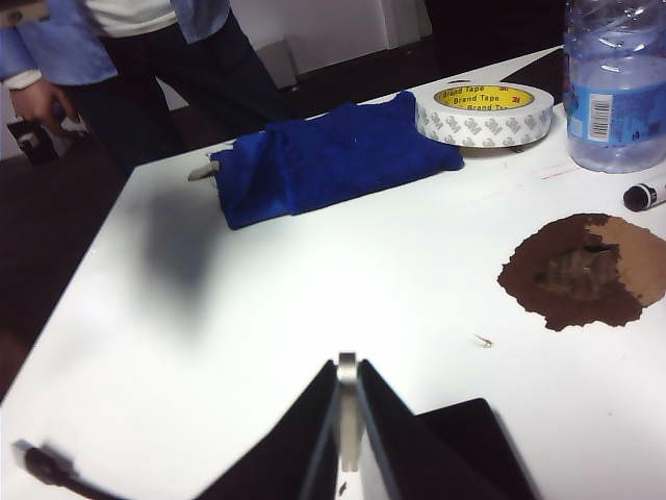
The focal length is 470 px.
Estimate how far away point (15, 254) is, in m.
2.404
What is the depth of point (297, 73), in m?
3.755
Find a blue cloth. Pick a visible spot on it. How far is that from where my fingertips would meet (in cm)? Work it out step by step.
Where the fingertips would meet: at (294, 433), depth ~ 9.6 cm
Blue cloth: at (297, 167), depth ~ 42.9 cm
Ahead = object depth - fingertip depth = 42.9 - 9.6 = 33.3 cm
Right of the fingertips ~ -2.9 cm
Down from the fingertips ~ -11.1 cm
Straight-line distance = sqrt(ahead**2 + right**2 + down**2) = sqrt(33.3**2 + (-2.9)**2 + (-11.1)**2) = 35.2 cm
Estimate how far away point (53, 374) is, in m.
0.303
